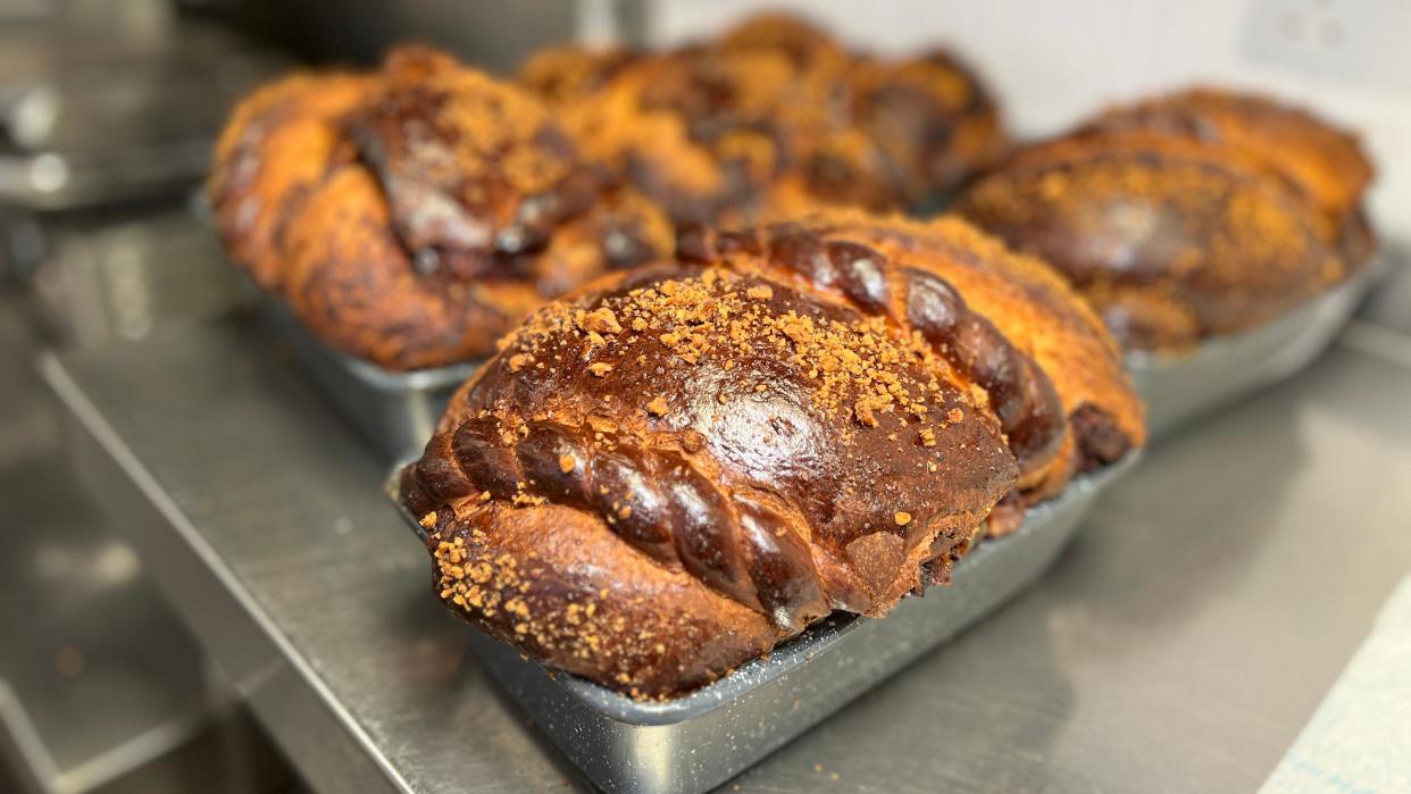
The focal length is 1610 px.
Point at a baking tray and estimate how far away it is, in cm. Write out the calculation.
Position in the image: (1245, 357)
Edge pixels: (1146, 404), (1388, 267)
Span in pixels = √((1388 - 1146)² + (404 - 267)²) = 278 px
Actual span ≈ 12.0 cm
Distance = focal length · actual span / span in pixels = 1610 · 12.0 / 278 = 69.5 cm
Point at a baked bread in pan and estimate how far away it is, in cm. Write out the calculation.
Position in the image: (758, 440)
Edge pixels: (431, 548), (1102, 333)
Span in pixels = √((1102 - 431)² + (548 - 333)²) = 705 px
Actual span ≈ 19.7 cm
Distance = focal length · actual span / span in pixels = 1610 · 19.7 / 705 = 45.0 cm
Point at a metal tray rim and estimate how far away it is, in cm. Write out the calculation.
Position in the image: (791, 646)
Edge pixels: (553, 680), (1141, 454)
Span in pixels = √((1141 - 553)² + (680 - 454)²) = 630 px
Actual span ≈ 17.3 cm
Distance = focal length · actual span / span in pixels = 1610 · 17.3 / 630 = 44.2 cm
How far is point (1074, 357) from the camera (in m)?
0.523
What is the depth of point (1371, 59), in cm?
77.7
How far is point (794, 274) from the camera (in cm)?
49.7
